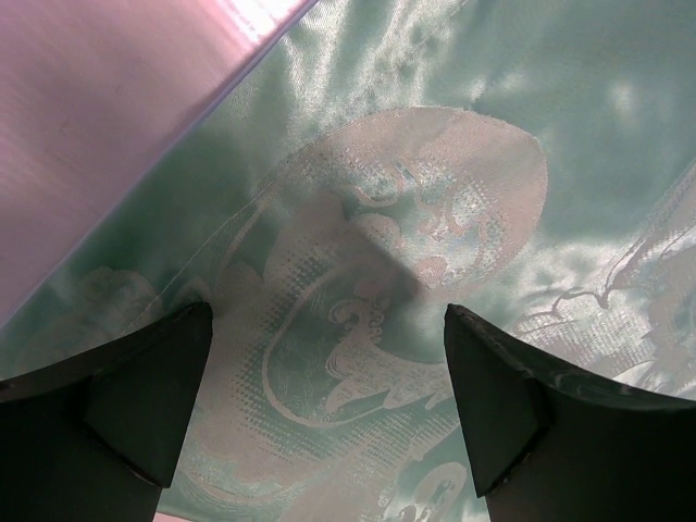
How far back from the lens is the surface at (632, 184) (cm)? Answer in JSON. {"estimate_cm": 17.5}
Please report the distance between the lens and the cloth at (436, 163). Use cm. Answer in JSON. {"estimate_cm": 14.6}
The surface at (191, 298) is how far from the camera (cm)? Answer in JSON. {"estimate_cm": 14.2}
Depth check: which is nearer the camera, the surface at (73, 347) or the surface at (161, 483)? Answer in JSON. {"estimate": "surface at (161, 483)"}
Is it the surface at (247, 395) or the surface at (360, 458) that's closer to the camera? Answer in JSON. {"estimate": "surface at (247, 395)"}
